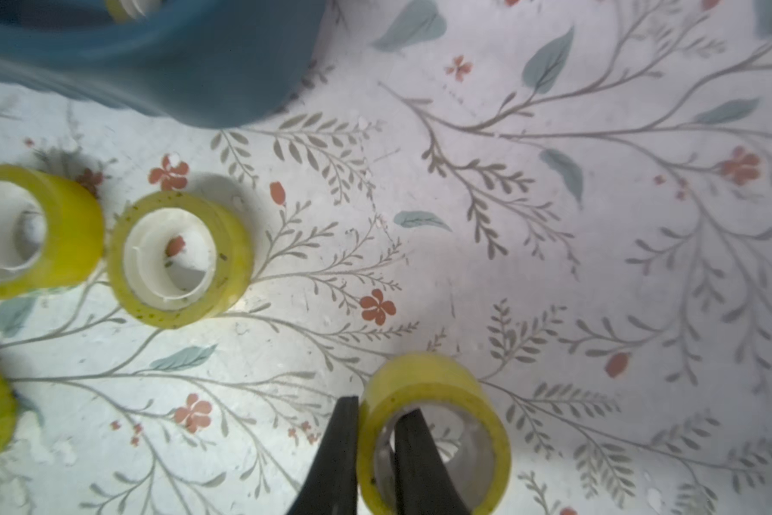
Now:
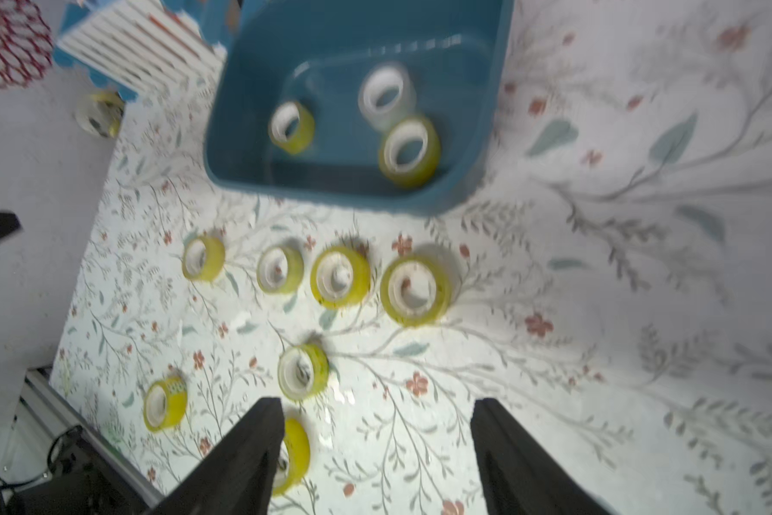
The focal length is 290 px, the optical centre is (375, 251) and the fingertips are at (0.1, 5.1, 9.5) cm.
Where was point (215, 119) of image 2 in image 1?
out of view
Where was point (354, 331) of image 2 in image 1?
[73, 335]
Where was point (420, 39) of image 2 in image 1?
out of view
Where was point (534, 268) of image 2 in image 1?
[377, 223]
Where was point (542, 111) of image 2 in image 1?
out of view
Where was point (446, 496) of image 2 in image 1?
out of view
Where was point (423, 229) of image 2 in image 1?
[208, 150]
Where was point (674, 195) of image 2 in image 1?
[542, 134]
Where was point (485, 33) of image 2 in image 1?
out of view
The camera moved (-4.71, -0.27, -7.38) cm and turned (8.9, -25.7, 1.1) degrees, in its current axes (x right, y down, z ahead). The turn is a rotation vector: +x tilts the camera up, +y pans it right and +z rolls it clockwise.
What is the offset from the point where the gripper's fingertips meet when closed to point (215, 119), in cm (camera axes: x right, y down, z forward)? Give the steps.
In image 1: out of view, so can't triangulate
Depth by eye: about 25.6 cm
Right of the camera: about -14.2 cm
Down from the camera: about -10.9 cm
From the fingertips = (right, down, depth) - fingertips = (-14.2, -10.9, 25.6) - (0.1, 5.1, 9.5) = (-14.3, -16.0, 16.1) cm
Would closing now pinch that exact spot? no
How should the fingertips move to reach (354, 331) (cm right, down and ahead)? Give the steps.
In image 1: (73, 335)
Lens distortion: small
Without the rotation = (73, 335) rotated by (-8.9, 25.7, -1.1) degrees = (261, 360)
Shift in x = 261 - 354 = -93 px
Pixels from centre = 261 - 375 = -114 px
Depth = (focal length * move right - pixels from centre * move ahead) / shift = (290 * (-4.71) - (-114) * (-7.38)) / (-93) = (-1365.9 - 841.32) / (-93) = -2207.22 / (-93) = 23.7 cm
Right of the camera: about -1.7 cm
Down from the camera: about 6.1 cm
From the fingertips = (right, down, depth) - fingertips = (-1.7, 6.1, 23.7) - (0.1, 5.1, 9.5) = (-1.8, 1.0, 14.2) cm
Would closing now pinch that exact spot? no
